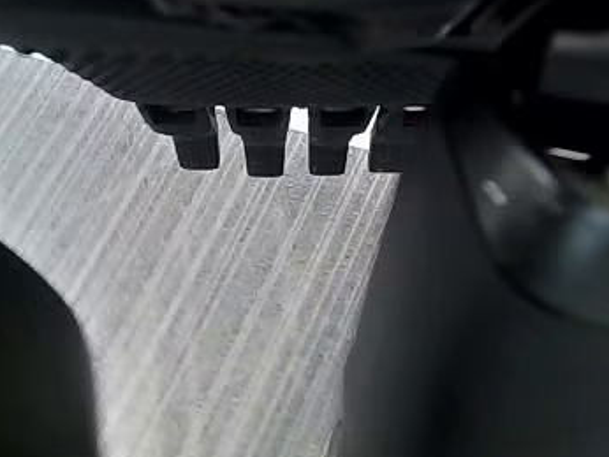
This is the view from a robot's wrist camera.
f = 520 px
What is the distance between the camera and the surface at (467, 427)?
About 6.5 centimeters.
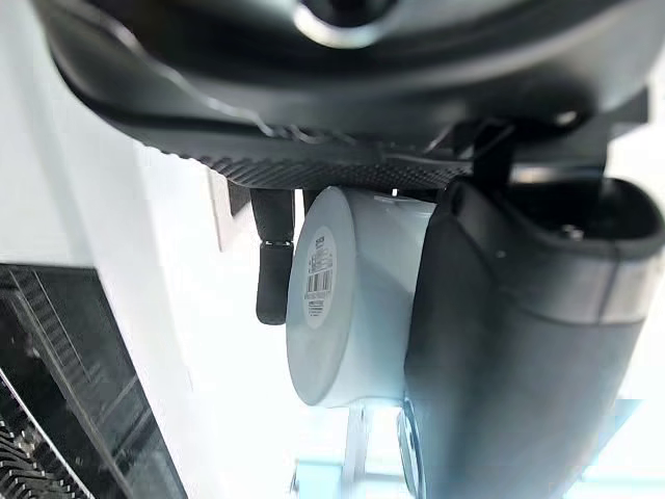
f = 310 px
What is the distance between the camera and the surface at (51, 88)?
About 14.7 centimeters.
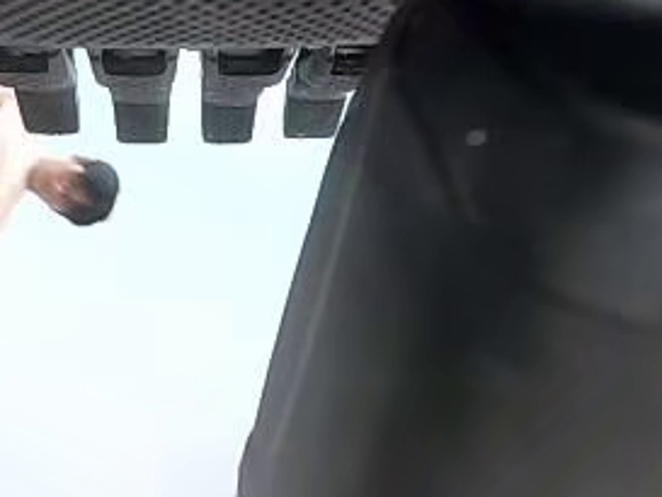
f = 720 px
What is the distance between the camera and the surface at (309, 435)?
About 6.3 centimeters.
